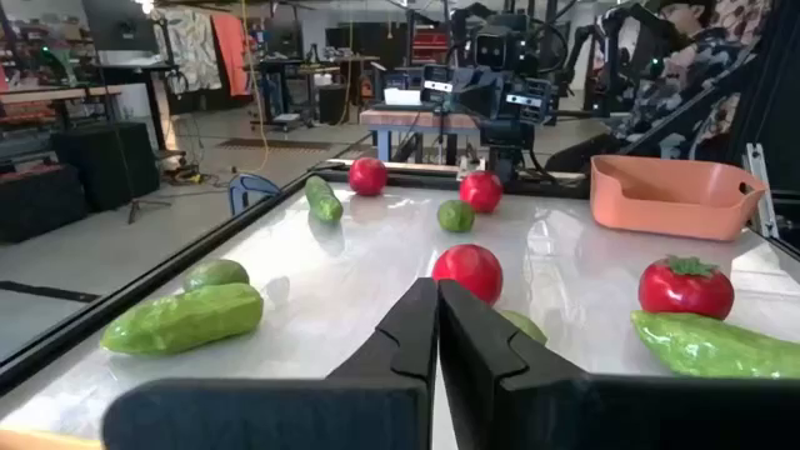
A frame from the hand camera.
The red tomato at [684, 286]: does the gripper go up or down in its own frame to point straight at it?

down

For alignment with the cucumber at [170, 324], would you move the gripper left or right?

left

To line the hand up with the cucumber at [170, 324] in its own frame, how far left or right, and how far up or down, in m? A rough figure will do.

left: 0.20; down: 0.13

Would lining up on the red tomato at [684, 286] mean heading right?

yes

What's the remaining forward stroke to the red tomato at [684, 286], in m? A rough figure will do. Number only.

0.20

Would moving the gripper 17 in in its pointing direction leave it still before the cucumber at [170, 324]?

no

